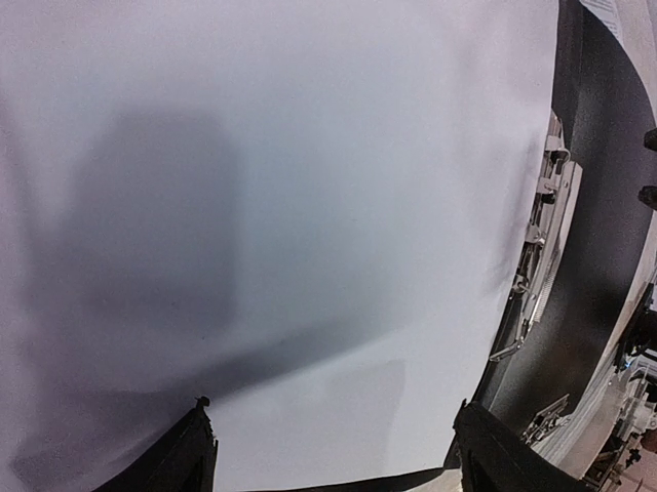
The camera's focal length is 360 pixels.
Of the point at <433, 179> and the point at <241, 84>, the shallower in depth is the point at <241, 84>.
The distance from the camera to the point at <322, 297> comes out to 4.2 inches.
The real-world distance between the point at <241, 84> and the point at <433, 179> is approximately 2.8 inches.
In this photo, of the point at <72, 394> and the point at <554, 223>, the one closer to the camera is the point at <72, 394>.
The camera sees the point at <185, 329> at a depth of 3.4 inches.
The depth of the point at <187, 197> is 3.2 inches.
